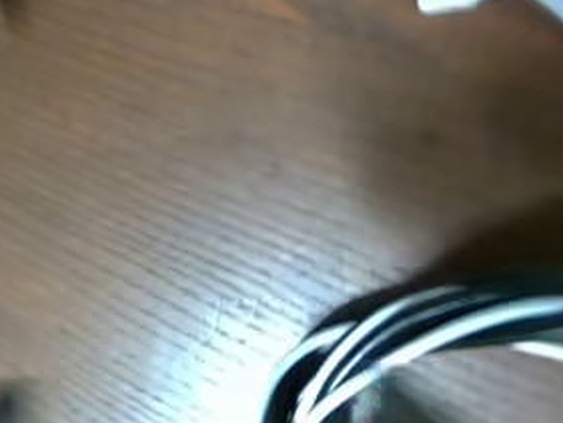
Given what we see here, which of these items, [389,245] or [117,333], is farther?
[117,333]

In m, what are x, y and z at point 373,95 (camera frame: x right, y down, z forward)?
(0.021, -0.027, 0.158)

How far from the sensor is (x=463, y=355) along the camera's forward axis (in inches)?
6.16

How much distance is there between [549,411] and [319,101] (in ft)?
0.284

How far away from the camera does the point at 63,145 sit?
0.185 m

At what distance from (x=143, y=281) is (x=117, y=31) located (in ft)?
0.232

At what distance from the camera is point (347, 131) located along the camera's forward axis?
6.31 inches

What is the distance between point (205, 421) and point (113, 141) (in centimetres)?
8.2

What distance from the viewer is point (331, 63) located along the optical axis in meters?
0.160

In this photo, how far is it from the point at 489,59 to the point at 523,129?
0.017 m

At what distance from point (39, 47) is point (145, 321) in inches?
3.43

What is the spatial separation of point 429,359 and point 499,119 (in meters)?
0.057

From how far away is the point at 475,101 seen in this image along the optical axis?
151mm

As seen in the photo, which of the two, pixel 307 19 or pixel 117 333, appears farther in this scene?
pixel 117 333

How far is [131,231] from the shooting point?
180mm

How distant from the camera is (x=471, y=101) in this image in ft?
0.497

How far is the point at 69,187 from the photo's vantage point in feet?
0.608

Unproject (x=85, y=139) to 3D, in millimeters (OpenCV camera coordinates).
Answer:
(-57, -21, 182)

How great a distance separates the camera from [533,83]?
0.148 m

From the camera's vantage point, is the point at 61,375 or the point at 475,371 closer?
the point at 475,371

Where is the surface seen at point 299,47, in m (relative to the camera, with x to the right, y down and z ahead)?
(0.004, -0.040, 0.162)
